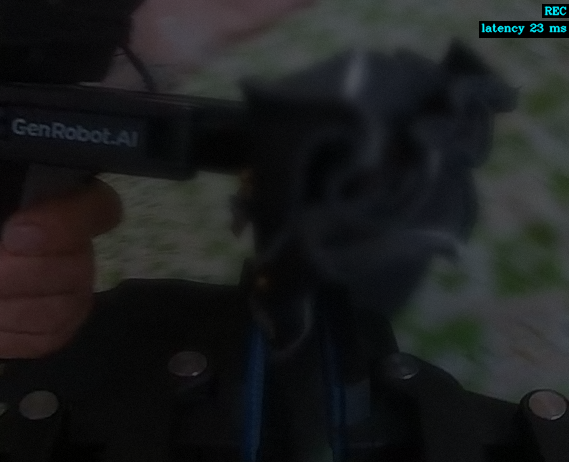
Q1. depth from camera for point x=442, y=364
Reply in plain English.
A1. Roughly 21.4cm.

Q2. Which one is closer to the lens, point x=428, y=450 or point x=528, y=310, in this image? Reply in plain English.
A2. The closer one is point x=428, y=450.

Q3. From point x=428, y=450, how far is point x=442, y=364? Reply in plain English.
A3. My estimate is 15.9cm.

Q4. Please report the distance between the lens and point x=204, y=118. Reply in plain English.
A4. It's about 11.5cm away.

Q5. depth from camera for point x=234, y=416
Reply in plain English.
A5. Around 8.1cm.

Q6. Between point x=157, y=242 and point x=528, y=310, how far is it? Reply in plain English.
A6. I get 44.5cm.

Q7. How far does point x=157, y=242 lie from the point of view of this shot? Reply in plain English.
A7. Looks like 55.9cm.

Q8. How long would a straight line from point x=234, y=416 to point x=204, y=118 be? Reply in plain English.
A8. Approximately 7.0cm.

